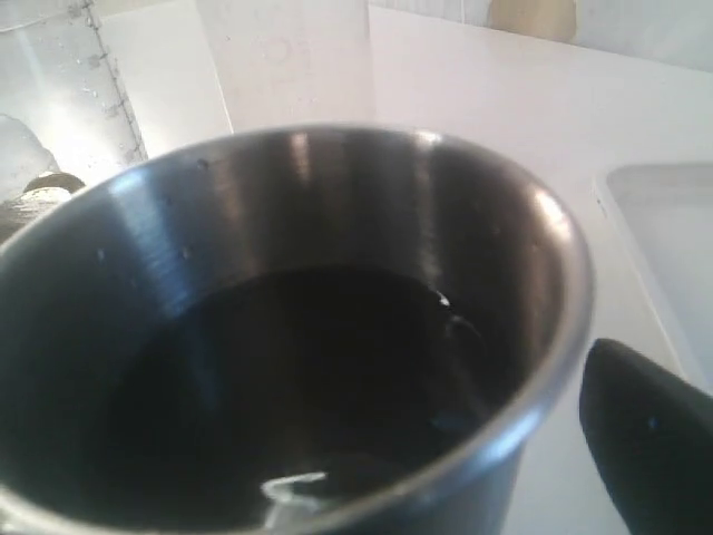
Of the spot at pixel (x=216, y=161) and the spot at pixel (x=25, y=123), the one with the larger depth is the spot at pixel (x=25, y=123).
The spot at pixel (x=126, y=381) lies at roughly 115 mm from the camera.
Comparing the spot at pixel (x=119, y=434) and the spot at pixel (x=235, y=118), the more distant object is the spot at pixel (x=235, y=118).
